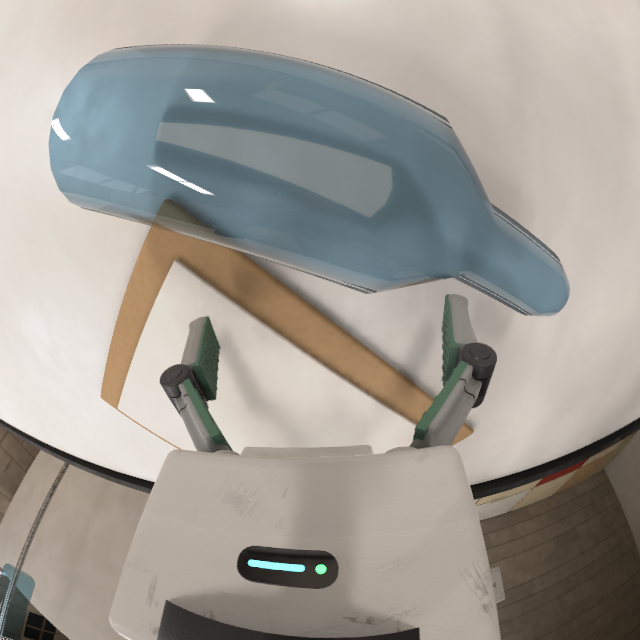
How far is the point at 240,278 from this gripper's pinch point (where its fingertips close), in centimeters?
6.4

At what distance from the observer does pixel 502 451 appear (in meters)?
0.297

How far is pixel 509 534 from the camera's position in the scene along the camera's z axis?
2573 mm

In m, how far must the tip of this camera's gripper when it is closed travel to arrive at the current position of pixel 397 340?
0.073

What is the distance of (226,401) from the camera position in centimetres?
23.3

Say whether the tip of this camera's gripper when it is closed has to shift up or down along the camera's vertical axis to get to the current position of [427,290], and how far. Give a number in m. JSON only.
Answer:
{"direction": "up", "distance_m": 0.022}

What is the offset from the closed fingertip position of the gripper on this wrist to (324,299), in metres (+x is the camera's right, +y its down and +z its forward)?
(0.000, -0.015, 0.030)

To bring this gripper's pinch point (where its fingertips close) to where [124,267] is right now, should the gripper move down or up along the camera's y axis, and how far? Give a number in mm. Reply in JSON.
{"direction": "up", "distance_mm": 43}

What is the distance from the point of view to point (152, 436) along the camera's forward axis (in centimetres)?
30.7

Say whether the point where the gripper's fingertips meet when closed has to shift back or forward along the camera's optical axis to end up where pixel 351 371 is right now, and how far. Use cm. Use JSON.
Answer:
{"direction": "forward", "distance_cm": 5.3}

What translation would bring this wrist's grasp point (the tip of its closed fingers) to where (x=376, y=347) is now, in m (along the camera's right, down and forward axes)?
(0.040, 0.020, 0.050)

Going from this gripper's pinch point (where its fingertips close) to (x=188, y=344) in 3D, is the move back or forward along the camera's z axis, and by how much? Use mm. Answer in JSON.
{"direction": "back", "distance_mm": 25}

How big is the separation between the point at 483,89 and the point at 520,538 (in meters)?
5.104

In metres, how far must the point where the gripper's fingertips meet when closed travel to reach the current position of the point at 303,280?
0.039

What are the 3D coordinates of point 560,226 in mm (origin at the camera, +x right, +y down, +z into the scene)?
(182, -71, 145)

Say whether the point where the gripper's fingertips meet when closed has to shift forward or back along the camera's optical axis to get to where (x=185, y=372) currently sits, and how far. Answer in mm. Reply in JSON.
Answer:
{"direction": "back", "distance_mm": 47}

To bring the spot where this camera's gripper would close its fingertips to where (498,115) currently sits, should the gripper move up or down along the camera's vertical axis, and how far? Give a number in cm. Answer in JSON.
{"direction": "up", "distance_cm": 12.9}

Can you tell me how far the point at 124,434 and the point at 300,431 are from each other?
0.957ft

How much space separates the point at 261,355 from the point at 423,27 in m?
0.252

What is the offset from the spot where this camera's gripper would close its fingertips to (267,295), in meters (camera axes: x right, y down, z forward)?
(-0.038, -0.018, 0.022)
